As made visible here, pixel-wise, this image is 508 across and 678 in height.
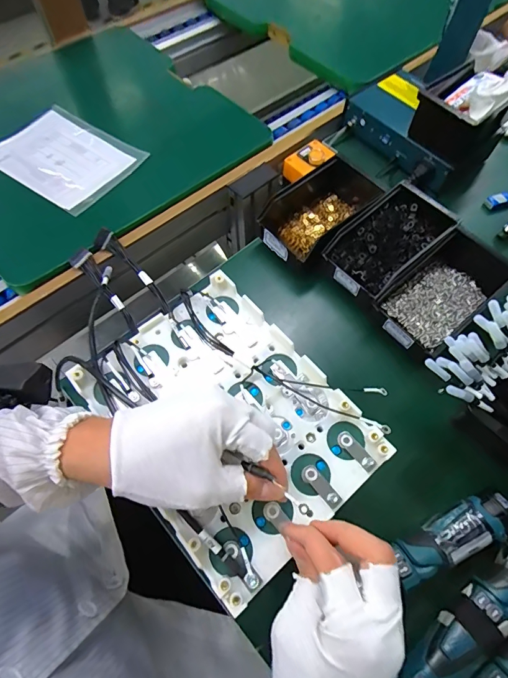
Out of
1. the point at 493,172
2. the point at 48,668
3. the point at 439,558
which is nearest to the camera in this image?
the point at 48,668

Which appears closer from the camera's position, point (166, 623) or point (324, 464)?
point (324, 464)

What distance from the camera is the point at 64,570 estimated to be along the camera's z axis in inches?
15.18

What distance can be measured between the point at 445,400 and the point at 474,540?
6.60 inches

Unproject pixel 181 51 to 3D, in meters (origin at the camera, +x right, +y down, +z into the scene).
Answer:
(-0.166, -0.655, 0.860)

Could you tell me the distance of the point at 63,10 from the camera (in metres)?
0.801

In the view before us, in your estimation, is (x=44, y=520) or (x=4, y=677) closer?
(x=4, y=677)

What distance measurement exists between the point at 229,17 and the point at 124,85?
0.293 metres

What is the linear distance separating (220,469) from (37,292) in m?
0.400

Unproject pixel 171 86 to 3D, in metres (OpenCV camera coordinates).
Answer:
(-0.163, -0.494, 0.740)

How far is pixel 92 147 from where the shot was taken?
616 millimetres

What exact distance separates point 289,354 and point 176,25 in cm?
88.9

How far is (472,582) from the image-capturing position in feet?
1.261

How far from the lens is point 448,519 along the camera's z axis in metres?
0.407

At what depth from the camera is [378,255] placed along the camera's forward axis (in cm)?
53.7

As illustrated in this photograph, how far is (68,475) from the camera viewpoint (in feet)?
0.808

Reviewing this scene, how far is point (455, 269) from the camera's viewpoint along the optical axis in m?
0.550

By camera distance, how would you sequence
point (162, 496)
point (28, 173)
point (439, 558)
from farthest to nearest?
point (28, 173)
point (439, 558)
point (162, 496)

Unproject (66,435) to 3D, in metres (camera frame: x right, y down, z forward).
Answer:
(-0.125, 0.064, 0.252)

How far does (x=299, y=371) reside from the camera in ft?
1.155

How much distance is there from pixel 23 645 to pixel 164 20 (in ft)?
3.524

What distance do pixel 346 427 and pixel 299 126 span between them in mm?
600

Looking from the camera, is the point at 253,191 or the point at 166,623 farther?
the point at 253,191
